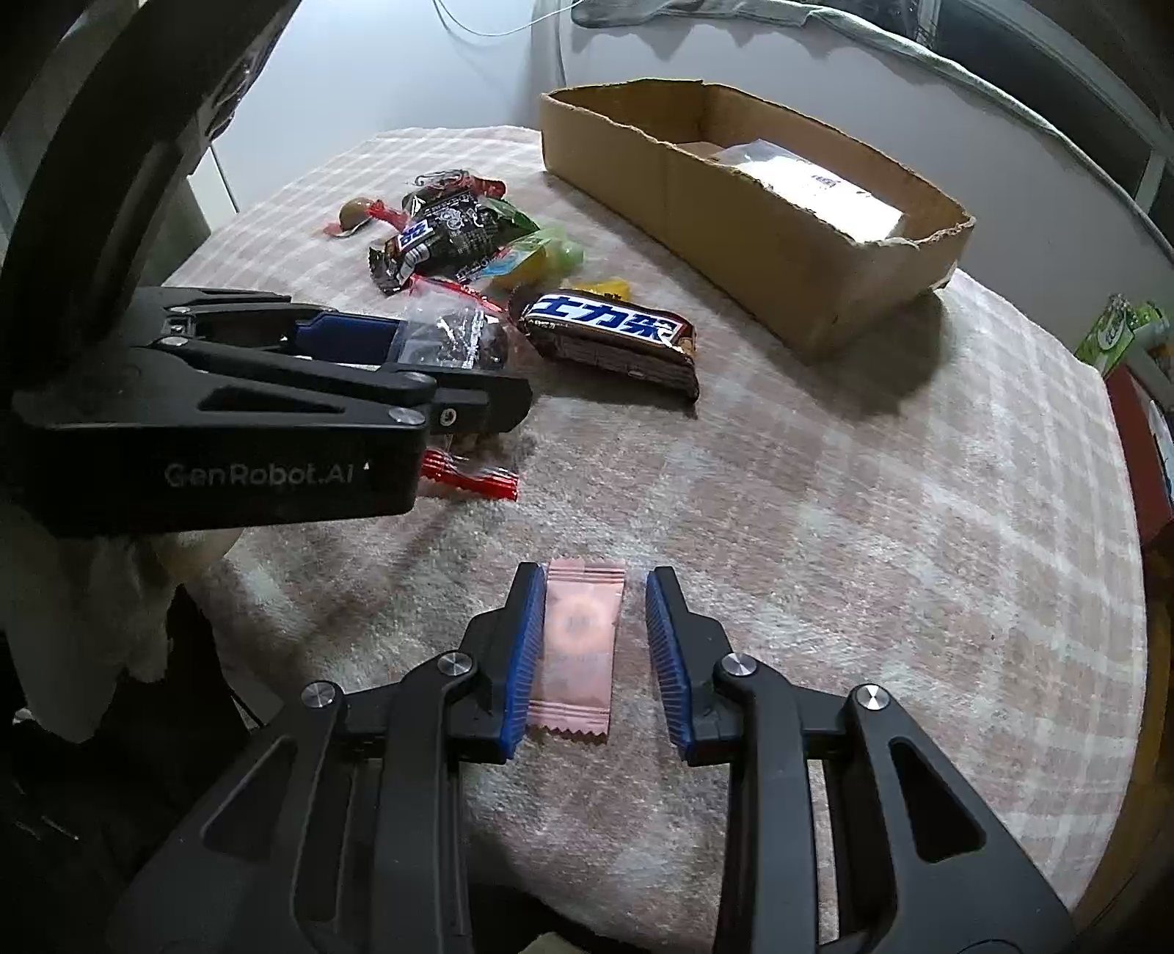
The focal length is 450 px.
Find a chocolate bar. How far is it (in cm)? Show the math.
Location: (569, 326)
Opposite edges: (525, 309), (693, 360)
Apparent size = sqrt((693 - 525)^2 + (360 - 309)^2) = 176 px
True size: about 6.1 cm
Distance = focal length * true size / apparent size = 450 * 6.1 / 176 = 15.6 cm
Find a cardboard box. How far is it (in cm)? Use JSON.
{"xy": [633, 144], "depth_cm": 18.7}
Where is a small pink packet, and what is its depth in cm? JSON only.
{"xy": [572, 680], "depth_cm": 10.9}
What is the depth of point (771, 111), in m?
0.253
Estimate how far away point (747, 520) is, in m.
0.138
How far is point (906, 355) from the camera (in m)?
0.185
